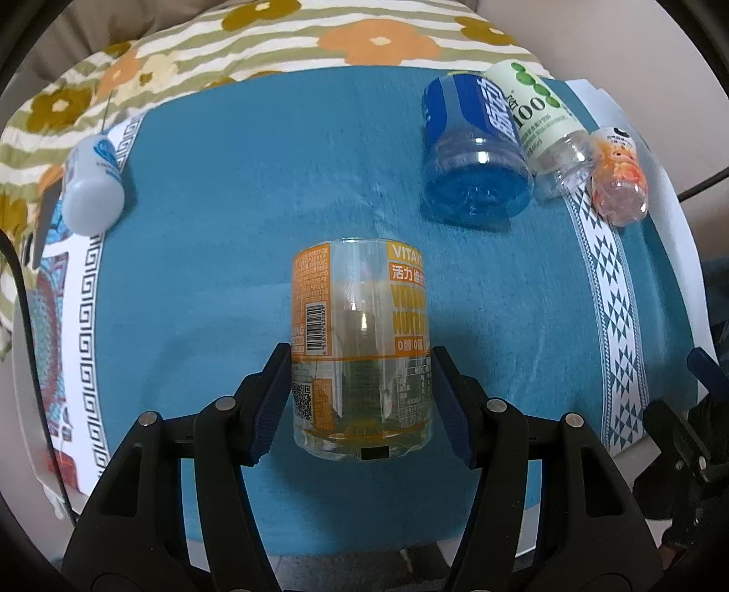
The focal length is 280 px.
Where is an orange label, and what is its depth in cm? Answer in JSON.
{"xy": [311, 292], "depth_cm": 9.8}
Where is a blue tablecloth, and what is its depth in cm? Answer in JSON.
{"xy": [255, 228], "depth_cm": 17.2}
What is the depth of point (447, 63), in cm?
46.9
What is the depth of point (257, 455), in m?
0.06
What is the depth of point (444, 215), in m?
0.16
